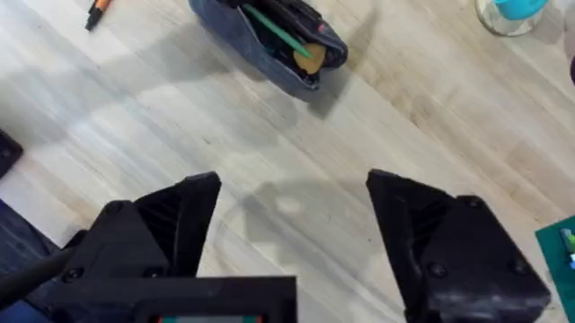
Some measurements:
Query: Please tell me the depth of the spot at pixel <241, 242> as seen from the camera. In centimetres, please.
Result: 45.8
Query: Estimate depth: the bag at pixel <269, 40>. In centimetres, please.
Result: 43.5
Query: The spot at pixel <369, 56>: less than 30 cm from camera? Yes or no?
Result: No
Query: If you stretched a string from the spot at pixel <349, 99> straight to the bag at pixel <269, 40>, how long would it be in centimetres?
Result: 13.7
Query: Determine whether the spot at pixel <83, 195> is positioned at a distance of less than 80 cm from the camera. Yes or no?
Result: Yes
